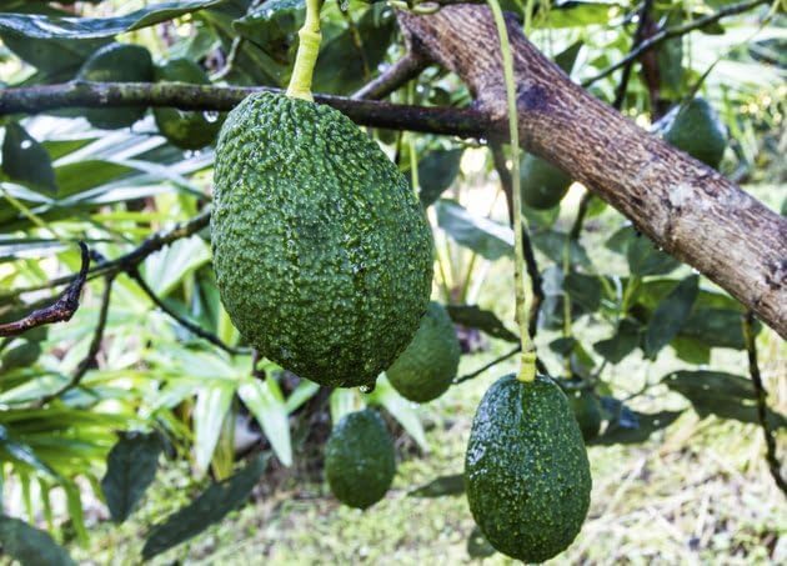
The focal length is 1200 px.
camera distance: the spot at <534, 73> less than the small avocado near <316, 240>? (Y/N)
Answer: N
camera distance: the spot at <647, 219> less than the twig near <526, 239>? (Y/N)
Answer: Y
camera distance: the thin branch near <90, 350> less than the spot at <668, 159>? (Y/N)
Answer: N
